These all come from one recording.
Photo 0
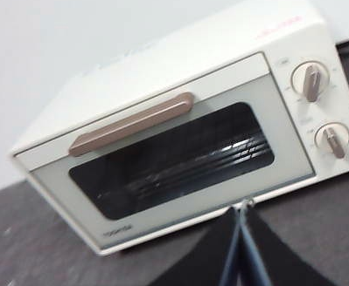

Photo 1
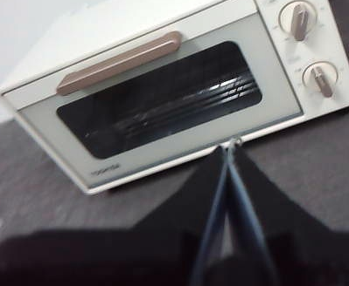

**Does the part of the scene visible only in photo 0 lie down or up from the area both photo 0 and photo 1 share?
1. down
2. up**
2. up

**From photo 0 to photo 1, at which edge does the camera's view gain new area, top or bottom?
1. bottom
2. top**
1. bottom

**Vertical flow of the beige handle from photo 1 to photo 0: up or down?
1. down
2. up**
1. down

